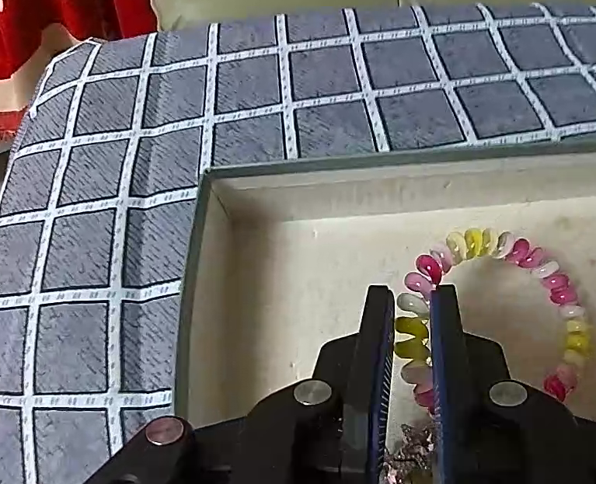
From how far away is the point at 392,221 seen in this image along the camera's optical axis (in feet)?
0.57

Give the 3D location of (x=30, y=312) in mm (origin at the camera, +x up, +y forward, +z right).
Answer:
(-32, 178, -114)

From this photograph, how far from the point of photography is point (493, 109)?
0.666 ft

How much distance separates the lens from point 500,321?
15.0 centimetres

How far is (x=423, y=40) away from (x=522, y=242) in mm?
135

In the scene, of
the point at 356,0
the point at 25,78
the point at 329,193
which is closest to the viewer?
the point at 329,193

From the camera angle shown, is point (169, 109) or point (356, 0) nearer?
point (169, 109)

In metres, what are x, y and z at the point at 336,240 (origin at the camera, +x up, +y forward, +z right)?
(0.001, 0.176, 0.014)

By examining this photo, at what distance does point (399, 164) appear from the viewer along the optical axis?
15.6cm

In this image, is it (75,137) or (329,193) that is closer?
(329,193)

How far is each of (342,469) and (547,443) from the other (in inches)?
1.27

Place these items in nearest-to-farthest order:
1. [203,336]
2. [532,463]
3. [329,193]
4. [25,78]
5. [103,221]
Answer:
[532,463]
[203,336]
[329,193]
[103,221]
[25,78]

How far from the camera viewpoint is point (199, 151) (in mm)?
214

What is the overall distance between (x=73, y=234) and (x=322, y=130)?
4.81 inches

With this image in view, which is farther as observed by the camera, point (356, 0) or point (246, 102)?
point (356, 0)

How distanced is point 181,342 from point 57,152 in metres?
0.14

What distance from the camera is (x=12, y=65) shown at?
0.58 meters

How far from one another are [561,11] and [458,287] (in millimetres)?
201

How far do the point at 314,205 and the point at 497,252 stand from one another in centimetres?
6.8

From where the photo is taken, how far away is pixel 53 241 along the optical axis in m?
0.20

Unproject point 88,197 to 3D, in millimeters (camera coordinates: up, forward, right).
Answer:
(17, 205, -97)

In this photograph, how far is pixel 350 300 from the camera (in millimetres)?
164

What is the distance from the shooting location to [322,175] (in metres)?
0.16
